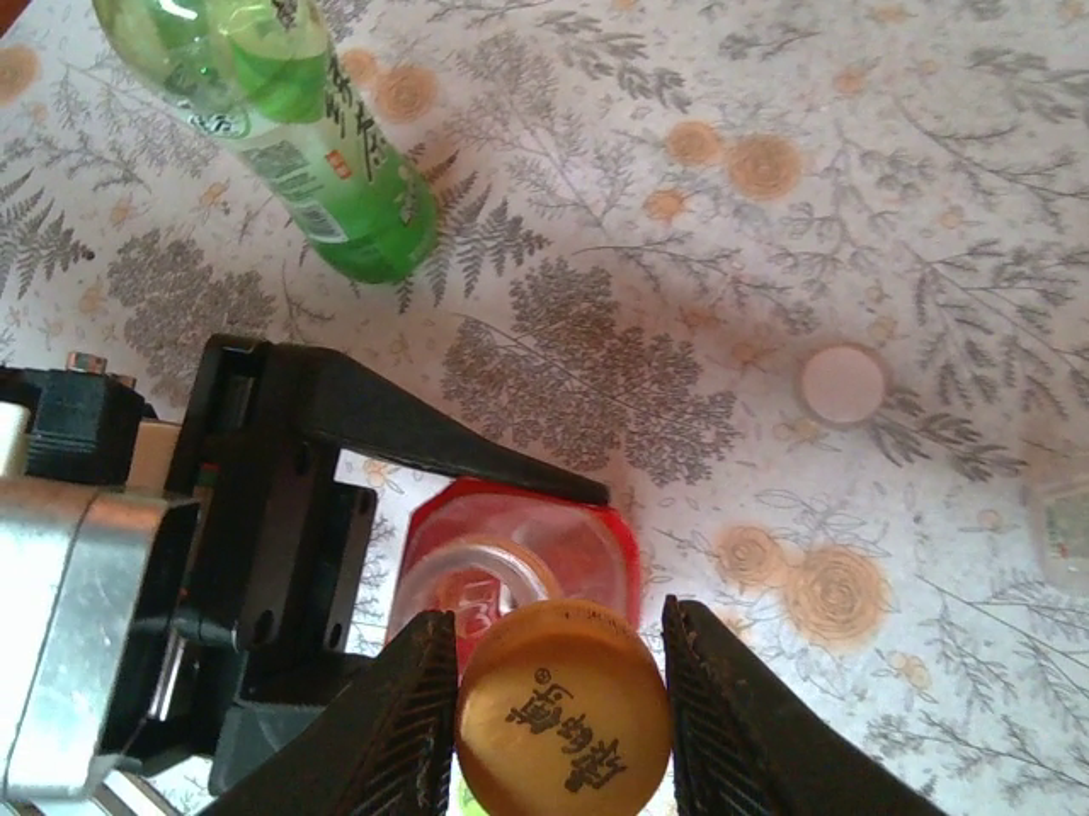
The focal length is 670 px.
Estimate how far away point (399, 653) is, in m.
0.075
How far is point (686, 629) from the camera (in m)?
0.082
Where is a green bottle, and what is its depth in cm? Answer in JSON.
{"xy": [247, 68], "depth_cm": 21.6}
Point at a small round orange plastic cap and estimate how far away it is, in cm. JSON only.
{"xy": [562, 704], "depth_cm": 8.6}
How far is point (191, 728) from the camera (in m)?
0.151
